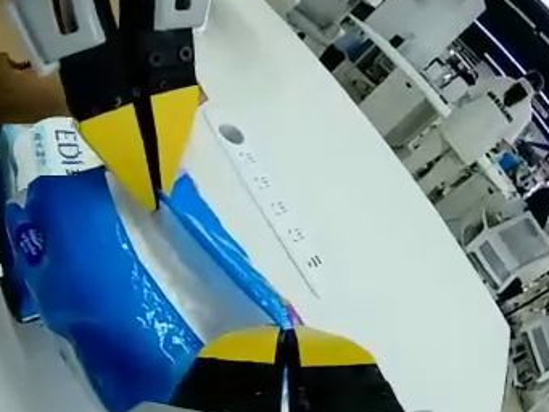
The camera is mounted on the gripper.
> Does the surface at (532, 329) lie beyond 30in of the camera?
Yes.
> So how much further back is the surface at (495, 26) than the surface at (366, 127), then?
144.1in.
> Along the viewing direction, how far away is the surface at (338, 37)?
129.1in.
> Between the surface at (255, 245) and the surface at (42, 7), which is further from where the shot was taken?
The surface at (255, 245).
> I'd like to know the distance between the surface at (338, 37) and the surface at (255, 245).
138.2in.
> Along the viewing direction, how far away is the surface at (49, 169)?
7.6in.
